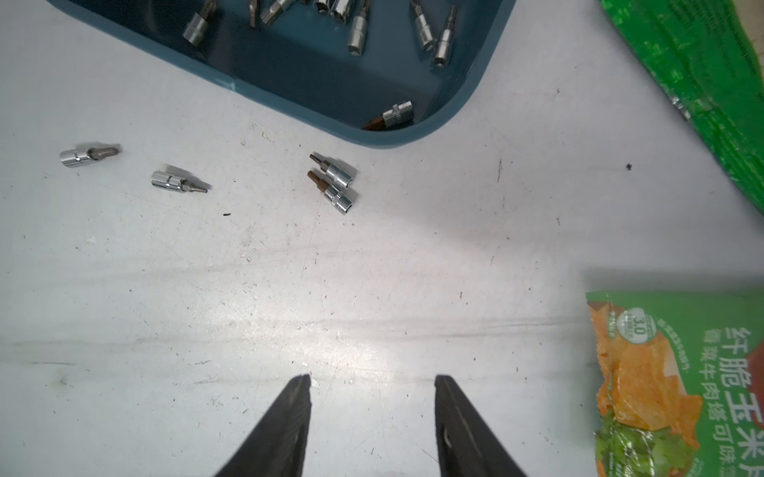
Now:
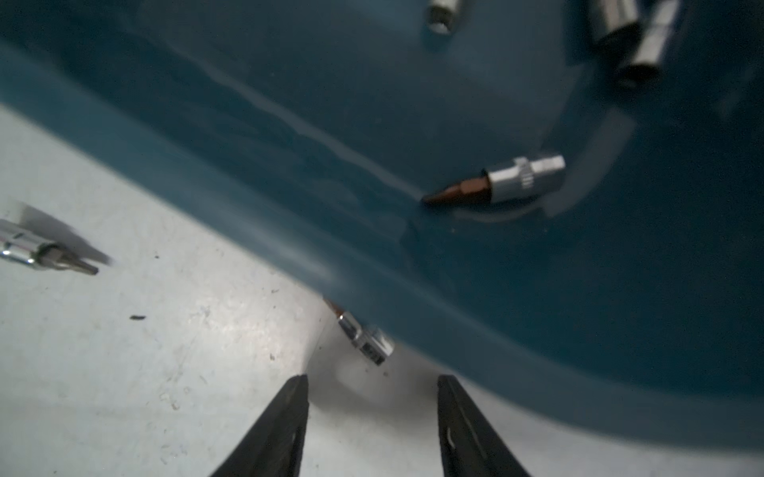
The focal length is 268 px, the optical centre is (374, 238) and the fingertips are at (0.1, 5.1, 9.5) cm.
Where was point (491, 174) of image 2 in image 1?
[383, 114]
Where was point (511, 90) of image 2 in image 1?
[392, 76]
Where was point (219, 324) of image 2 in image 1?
[268, 211]
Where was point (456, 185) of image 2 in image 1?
[370, 121]
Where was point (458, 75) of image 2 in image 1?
[367, 73]
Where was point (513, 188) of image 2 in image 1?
[393, 119]
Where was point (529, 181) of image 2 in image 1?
[399, 114]
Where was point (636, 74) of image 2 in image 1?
[439, 61]
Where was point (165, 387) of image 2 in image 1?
[243, 250]
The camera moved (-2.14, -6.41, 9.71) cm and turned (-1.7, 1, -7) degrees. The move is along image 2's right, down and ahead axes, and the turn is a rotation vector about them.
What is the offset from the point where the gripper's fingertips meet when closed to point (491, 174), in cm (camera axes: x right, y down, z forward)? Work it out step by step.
Match in image 1: (383, 114)
Lens distortion: small
Corrected for the turn = (383, 114) rotated by (1.7, -1, 7) degrees = (394, 106)
Parallax in x = 394 - 491 = -97 px
Pixels from centre = 394 - 374 = 20 px
Depth = (focal length · move right - pixels from centre · move ahead) / parallax = (268 · (-2.14) - 20 · 9.71) / (-97) = (-573.52 - 194.2) / (-97) = -767.72 / (-97) = 7.9 cm
Right of the camera = (x - centre x) · depth / focal length = (491 - 374) · 7.9 / 268 = 3.4 cm
Down from the camera = (y - centre y) · depth / focal length = (174 - 238) · 7.9 / 268 = -1.9 cm
Offset = (right, down, depth) - fingertips = (3.4, -1.9, 7.9) - (0.1, 5.1, 9.5) = (3.3, -7.0, -1.6) cm
Would the fingertips close on that exact spot? no
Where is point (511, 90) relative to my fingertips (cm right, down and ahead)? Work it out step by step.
Match in image 1: (392, 76)
Lens distortion: small
Corrected for the turn = (392, 76) rotated by (1.7, -1, 7) degrees = (408, 68)
Parallax in x = 408 - 511 = -103 px
Pixels from centre = 408 - 374 = 34 px
Depth = (focal length · move right - pixels from centre · move ahead) / parallax = (268 · (-2.14) - 34 · 9.71) / (-103) = (-573.52 - 330.14) / (-103) = -903.66 / (-103) = 8.8 cm
Right of the camera ≈ 4.5 cm
Down from the camera ≈ -4.6 cm
Offset = (right, down, depth) - fingertips = (4.5, -4.6, 8.8) - (0.1, 5.1, 9.5) = (4.4, -9.7, -0.7) cm
Would the fingertips close on that exact spot? no
